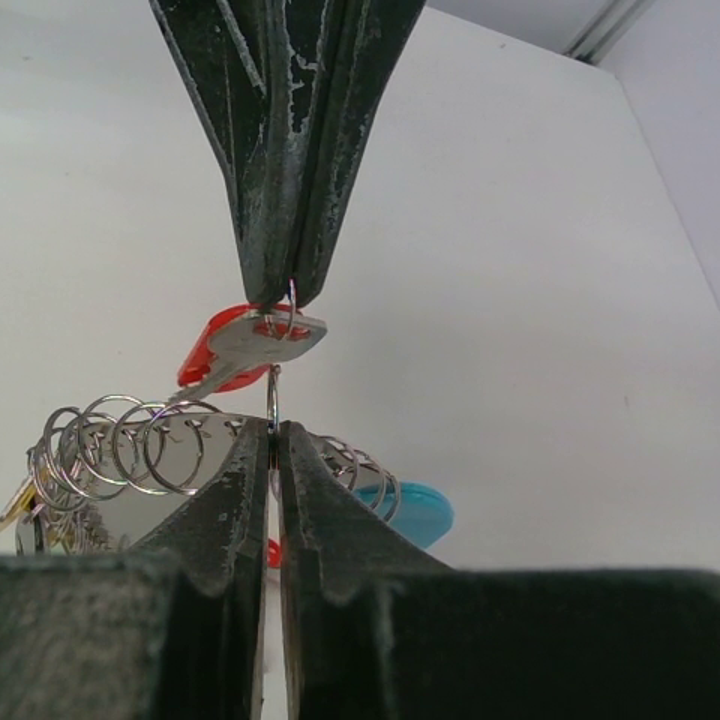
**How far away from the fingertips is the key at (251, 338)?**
It's 2.8 cm.

